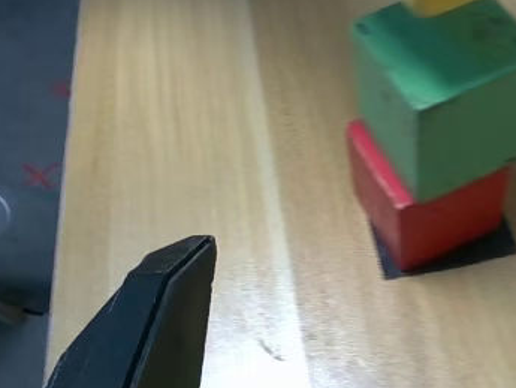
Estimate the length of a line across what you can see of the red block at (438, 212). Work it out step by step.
Physical span ≈ 5.1 cm
Edge pixels: (353, 186), (492, 230)
Span in pixels = sqrt((492 - 353)^2 + (230 - 186)^2) = 146 px
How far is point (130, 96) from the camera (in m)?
0.27
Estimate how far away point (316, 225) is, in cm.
22.1
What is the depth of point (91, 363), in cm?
8.5
